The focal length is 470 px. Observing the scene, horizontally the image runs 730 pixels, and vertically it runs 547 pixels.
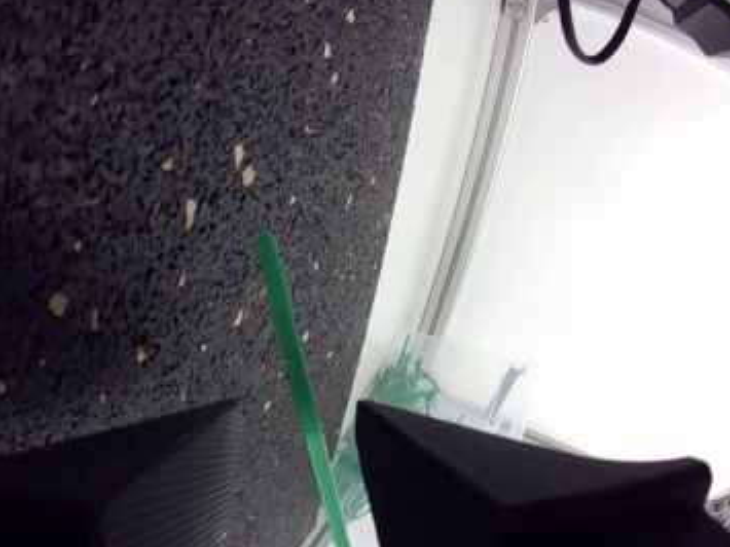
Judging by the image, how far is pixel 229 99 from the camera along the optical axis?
0.100m

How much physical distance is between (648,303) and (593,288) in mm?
94

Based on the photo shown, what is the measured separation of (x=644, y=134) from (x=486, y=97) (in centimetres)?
21.9

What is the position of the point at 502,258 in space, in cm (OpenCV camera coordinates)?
(20.8, -2.4, 68.4)

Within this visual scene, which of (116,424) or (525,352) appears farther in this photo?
(525,352)

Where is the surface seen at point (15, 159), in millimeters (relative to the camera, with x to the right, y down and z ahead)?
(-52, -18, 55)

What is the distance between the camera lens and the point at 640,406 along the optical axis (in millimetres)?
685

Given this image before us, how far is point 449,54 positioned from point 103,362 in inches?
12.46

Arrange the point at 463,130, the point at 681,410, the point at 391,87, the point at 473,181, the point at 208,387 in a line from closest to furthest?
the point at 208,387
the point at 391,87
the point at 463,130
the point at 473,181
the point at 681,410

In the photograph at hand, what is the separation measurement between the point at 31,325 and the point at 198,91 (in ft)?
0.192

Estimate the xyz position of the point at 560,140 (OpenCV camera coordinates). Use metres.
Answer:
(0.264, -0.175, 0.569)

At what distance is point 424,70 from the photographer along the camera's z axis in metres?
0.272

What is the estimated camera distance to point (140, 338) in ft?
0.333

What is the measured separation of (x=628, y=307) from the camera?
24.75 inches

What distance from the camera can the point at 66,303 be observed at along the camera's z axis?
0.076 meters

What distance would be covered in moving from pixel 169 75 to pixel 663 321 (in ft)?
2.417

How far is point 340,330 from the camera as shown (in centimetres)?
26.2

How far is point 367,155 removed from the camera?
197mm

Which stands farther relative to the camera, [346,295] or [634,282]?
[634,282]

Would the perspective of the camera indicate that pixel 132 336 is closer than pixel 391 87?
Yes

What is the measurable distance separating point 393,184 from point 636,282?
0.529m

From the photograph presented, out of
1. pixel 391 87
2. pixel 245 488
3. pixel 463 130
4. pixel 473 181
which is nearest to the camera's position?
pixel 391 87

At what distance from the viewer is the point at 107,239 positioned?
0.265 feet
